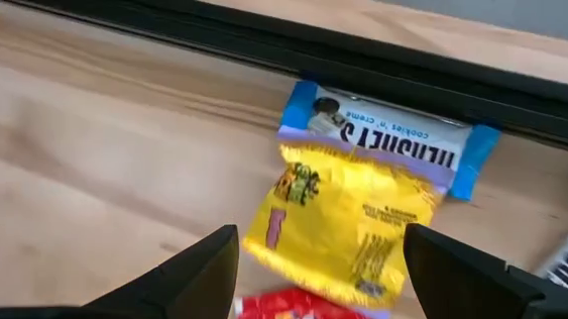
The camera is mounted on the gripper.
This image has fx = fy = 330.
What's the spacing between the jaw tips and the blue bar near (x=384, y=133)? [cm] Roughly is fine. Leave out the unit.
6
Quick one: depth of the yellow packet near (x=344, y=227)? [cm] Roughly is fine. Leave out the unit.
14
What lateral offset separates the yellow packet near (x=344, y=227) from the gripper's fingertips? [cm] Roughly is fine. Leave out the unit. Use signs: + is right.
1
